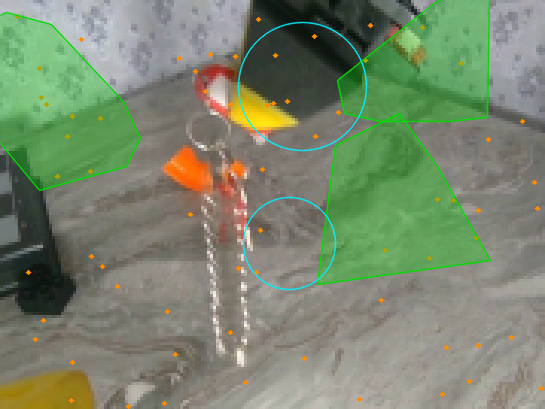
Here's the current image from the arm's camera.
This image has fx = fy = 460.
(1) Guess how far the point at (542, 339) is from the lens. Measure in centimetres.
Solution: 35.0
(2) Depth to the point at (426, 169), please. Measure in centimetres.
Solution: 54.5
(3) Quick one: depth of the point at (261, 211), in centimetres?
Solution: 49.3
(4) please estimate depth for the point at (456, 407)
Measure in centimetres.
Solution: 31.2
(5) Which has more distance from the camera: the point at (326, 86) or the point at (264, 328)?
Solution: point at (264, 328)
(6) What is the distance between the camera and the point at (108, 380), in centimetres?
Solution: 34.6
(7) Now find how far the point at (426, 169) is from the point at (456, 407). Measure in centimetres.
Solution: 30.4
